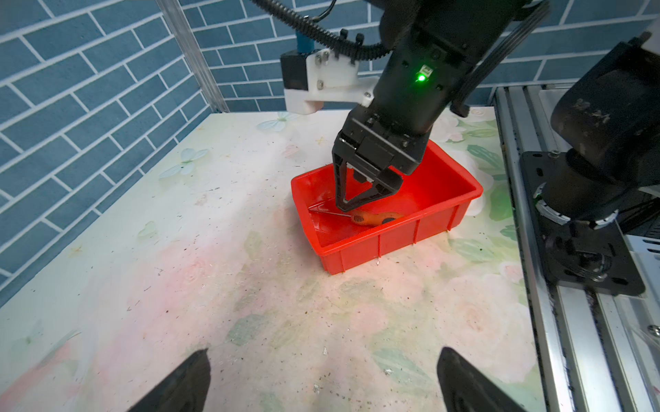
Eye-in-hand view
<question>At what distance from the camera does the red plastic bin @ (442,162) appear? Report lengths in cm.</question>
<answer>roughly 29.3 centimeters</answer>
